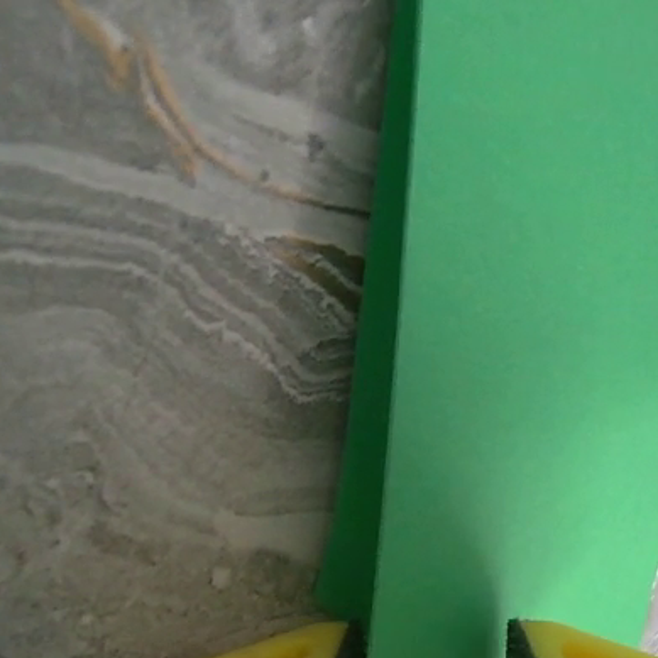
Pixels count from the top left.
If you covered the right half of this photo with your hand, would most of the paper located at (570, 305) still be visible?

no

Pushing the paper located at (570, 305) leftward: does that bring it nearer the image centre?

yes

